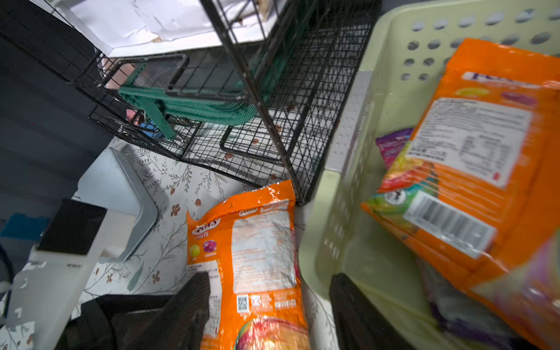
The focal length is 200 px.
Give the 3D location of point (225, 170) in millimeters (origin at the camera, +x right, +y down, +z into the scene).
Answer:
(-63, -2, 267)

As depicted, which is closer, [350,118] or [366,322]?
[366,322]

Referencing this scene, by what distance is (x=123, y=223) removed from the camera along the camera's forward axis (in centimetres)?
15.1

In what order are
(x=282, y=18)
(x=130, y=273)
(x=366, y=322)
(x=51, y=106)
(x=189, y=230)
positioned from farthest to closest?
(x=51, y=106), (x=130, y=273), (x=189, y=230), (x=282, y=18), (x=366, y=322)

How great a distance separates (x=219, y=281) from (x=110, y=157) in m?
0.289

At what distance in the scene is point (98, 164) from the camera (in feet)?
1.109

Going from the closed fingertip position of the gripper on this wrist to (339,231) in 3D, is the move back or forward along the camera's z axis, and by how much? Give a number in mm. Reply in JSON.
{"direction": "forward", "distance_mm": 54}

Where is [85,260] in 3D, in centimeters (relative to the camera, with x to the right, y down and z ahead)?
(-12.2, 5.4, 12.8)

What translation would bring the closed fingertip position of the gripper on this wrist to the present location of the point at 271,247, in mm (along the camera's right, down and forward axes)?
(-2, 14, 86)

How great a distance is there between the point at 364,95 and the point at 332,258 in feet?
0.366

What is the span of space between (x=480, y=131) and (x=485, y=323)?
0.338 ft

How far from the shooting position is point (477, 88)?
0.459 feet

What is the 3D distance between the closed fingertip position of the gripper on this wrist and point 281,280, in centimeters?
8.1

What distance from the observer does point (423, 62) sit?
0.180m

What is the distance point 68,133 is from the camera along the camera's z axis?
0.391 metres

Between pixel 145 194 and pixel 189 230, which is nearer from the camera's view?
pixel 189 230

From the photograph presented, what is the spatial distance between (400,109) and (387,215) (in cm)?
13.7

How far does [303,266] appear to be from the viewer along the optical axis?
10.9cm

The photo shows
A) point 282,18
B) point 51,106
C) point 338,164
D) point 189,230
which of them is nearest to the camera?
point 282,18

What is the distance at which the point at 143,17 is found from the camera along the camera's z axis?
0.127 meters

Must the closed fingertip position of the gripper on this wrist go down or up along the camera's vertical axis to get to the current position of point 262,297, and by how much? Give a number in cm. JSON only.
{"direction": "down", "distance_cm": 4.8}

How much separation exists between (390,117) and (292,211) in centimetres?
14.0

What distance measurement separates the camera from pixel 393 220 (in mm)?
121

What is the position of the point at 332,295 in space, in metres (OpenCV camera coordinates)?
(0.029, 0.056, 0.095)

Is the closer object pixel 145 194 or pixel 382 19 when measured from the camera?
pixel 382 19

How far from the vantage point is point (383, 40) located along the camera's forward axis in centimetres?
15.2

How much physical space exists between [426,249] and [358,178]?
0.249ft
